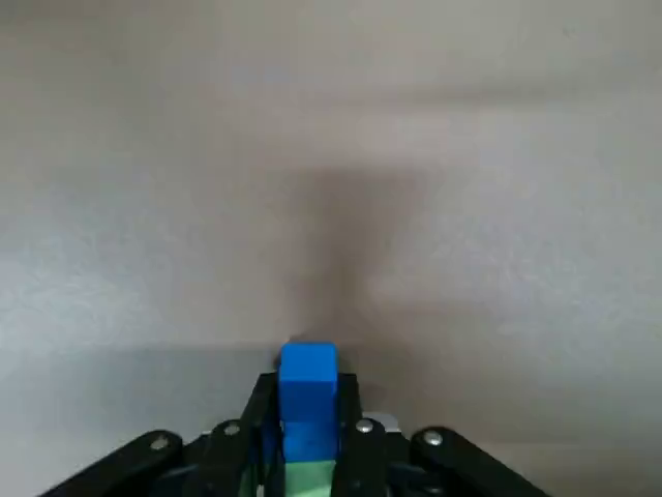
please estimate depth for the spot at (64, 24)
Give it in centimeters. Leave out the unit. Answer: 11.5
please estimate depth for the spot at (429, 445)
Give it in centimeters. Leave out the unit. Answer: 9.9
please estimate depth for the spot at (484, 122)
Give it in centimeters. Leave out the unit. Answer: 12.1
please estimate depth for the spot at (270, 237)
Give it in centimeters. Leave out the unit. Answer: 13.7
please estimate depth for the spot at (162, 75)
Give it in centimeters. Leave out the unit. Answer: 11.9
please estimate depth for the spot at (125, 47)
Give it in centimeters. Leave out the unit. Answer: 11.7
